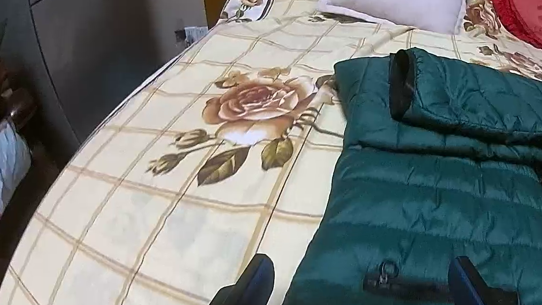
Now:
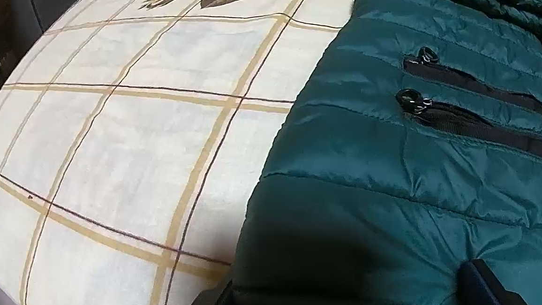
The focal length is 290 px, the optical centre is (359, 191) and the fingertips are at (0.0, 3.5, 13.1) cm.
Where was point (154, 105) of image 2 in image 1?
[168, 304]
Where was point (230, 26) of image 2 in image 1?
[221, 217]
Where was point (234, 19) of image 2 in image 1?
[225, 207]
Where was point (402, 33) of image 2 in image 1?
[367, 239]
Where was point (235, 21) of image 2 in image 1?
[226, 211]
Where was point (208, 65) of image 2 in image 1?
[205, 268]
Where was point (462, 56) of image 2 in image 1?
[429, 251]
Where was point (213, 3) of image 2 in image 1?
[208, 180]
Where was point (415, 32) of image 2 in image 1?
[382, 232]
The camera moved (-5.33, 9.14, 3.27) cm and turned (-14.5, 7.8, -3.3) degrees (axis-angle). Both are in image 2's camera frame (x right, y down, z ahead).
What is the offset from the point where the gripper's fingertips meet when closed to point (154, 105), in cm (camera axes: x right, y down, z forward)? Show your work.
Match in image 1: (168, 304)
Lens distortion: too large to triangulate
Depth ≈ 14.5 cm
Right of the camera ≈ -13.1 cm
Down from the camera ≈ -5.5 cm
Offset = (right, down, depth) − fingertips = (-13.1, -5.5, 14.5) − (0.0, 3.5, 13.1) = (-13.1, -9.0, 1.4) cm
Between the fingers? no
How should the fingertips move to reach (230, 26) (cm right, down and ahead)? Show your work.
Match in image 1: (221, 217)
Lens distortion: too large to triangulate
Depth ≈ 19.2 cm
Right of the camera ≈ -10.6 cm
Down from the camera ≈ -13.5 cm
Offset = (right, down, depth) − fingertips = (-10.6, -13.5, 19.2) − (0.0, 3.5, 13.1) = (-10.6, -17.0, 6.1) cm
Between the fingers? no
